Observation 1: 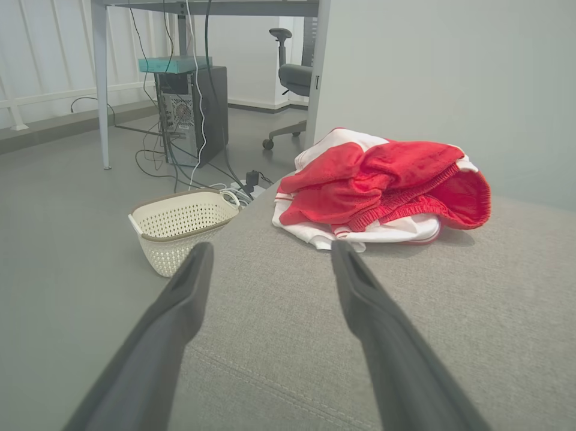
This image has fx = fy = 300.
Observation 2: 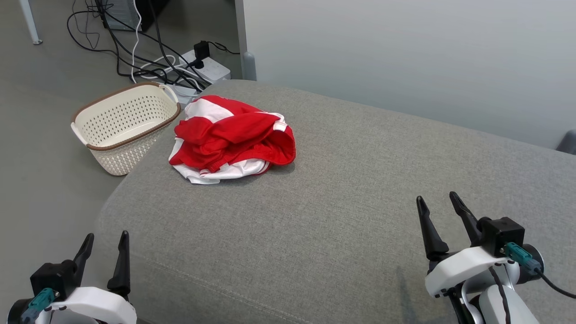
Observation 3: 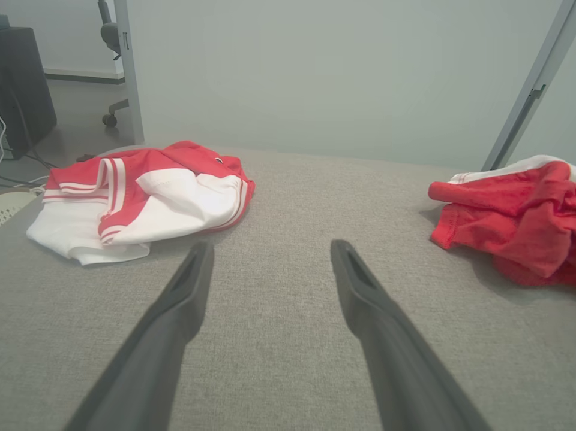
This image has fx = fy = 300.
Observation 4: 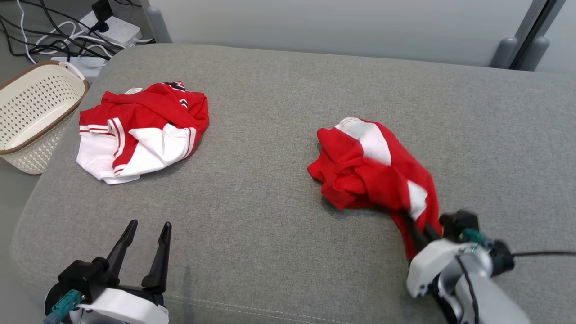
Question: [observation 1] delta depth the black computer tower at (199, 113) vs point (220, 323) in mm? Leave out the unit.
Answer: 848

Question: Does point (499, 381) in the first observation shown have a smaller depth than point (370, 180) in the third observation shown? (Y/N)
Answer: Y

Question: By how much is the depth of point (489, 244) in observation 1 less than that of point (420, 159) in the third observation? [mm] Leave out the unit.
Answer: 437

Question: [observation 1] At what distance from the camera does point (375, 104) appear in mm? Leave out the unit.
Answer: 759

